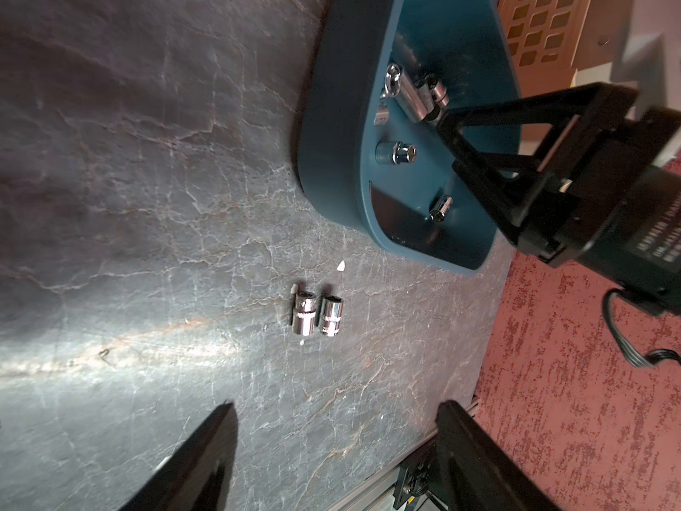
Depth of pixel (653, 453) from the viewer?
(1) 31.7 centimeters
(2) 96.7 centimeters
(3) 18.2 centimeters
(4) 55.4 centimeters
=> (4) 55.4 centimeters
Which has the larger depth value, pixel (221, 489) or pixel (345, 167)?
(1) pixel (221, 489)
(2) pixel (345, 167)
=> (2) pixel (345, 167)
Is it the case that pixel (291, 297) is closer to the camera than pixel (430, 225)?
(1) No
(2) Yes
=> (2) Yes
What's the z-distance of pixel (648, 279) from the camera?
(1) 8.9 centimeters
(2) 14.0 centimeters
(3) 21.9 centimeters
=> (2) 14.0 centimeters
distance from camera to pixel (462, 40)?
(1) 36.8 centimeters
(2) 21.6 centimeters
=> (2) 21.6 centimeters
